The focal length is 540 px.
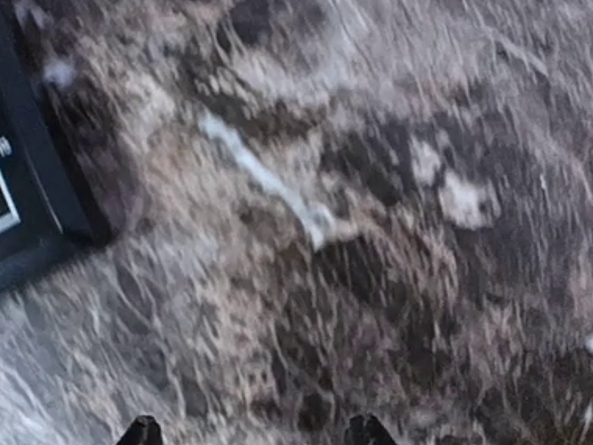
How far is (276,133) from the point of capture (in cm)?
12.8

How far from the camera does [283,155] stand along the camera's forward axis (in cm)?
12.8

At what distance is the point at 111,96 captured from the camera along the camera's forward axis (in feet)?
0.41

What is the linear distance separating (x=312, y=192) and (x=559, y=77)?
7.7 centimetres

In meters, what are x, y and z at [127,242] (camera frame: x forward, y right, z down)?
(0.125, -0.041, 0.005)

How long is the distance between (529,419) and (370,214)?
7.2 cm

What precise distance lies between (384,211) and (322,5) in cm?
5.5

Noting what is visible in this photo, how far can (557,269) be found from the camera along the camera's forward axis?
0.13 metres

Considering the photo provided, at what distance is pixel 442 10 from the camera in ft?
0.43

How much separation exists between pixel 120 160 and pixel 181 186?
0.02 metres

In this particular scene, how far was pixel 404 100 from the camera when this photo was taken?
0.13 meters

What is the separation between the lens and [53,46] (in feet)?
0.41

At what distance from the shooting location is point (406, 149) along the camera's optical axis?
0.13 metres

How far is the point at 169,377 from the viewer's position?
0.410ft

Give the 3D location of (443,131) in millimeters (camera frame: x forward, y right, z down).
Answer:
(131, 38, -22)

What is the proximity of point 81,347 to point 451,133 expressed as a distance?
0.351 feet

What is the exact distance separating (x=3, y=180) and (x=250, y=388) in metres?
0.08

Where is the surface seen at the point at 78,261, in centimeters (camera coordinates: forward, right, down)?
(12.4, -5.3, 1.0)
